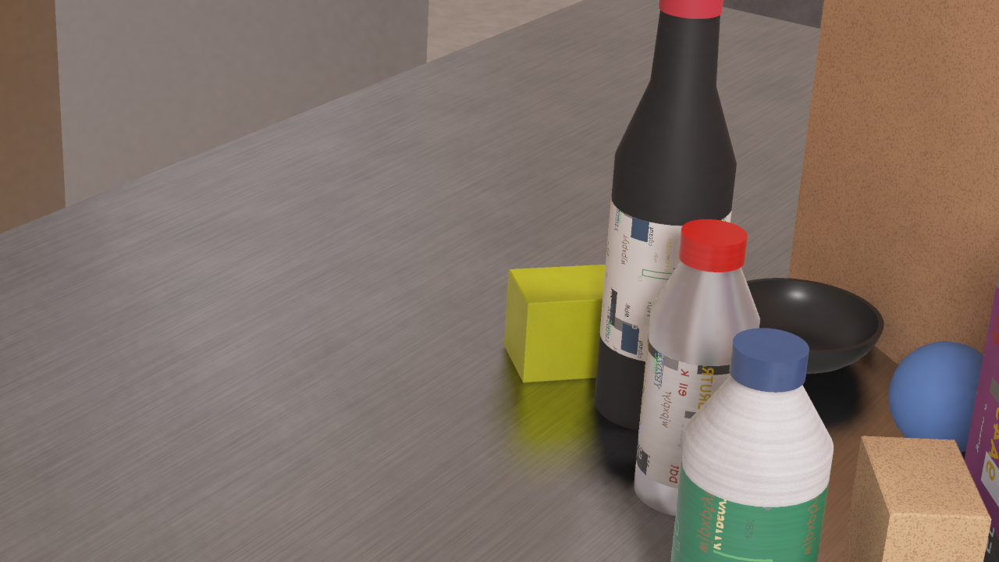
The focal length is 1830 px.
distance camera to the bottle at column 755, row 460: 28.0 in
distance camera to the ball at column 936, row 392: 35.2 in
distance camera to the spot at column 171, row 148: 79.9 in
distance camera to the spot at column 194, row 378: 37.7 in
